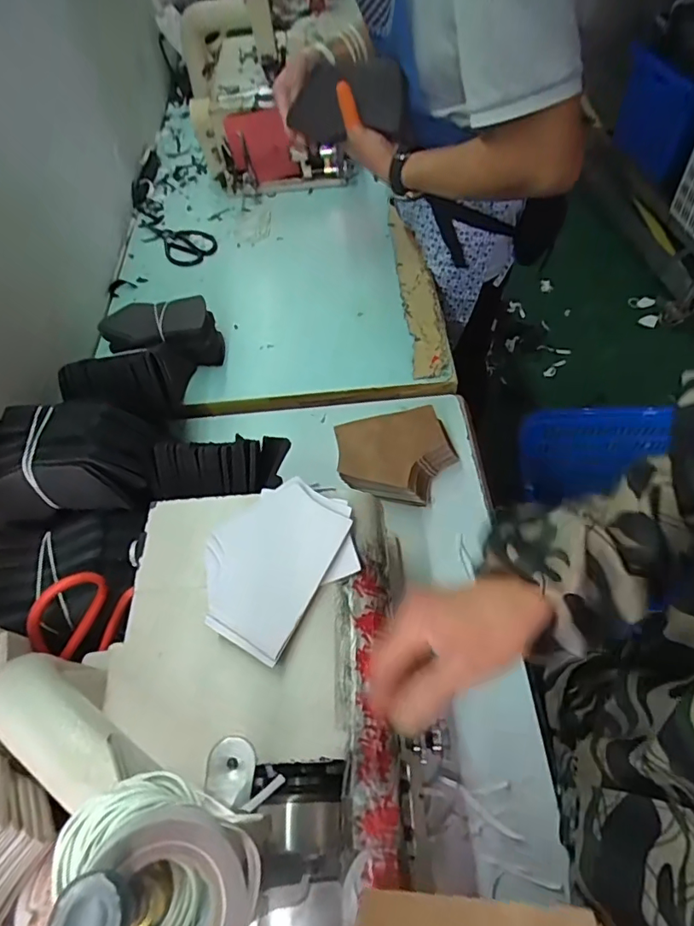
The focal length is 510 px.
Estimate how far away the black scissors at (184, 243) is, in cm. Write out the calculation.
Opposite edges: (140, 226), (216, 240)
Physical size parallel to the image plane ≈ 14.2 cm
Size in pixels = sqrt((216 - 140)^2 + (240 - 226)^2) = 77 px
Distance = focal length * physical size / size in pixels = 510 * 14.2 / 77 = 94.1 cm
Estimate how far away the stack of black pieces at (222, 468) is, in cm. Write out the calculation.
Opposite edges: (153, 457), (290, 448)
Physical size parallel to the image plane ≈ 14.0 cm
Size in pixels = sqrt((290 - 153)^2 + (457 - 448)^2) = 137 px
Distance = focal length * physical size / size in pixels = 510 * 14.0 / 137 = 52.1 cm
